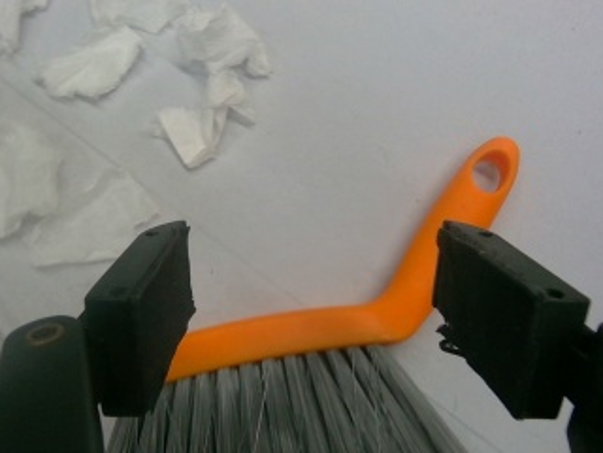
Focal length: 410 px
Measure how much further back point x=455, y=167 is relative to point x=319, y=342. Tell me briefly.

Around 5.5 cm, I think.

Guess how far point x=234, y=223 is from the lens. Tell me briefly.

Looks like 18.5 cm.

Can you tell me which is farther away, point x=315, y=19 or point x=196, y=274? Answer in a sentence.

Point x=315, y=19 lies farther out.

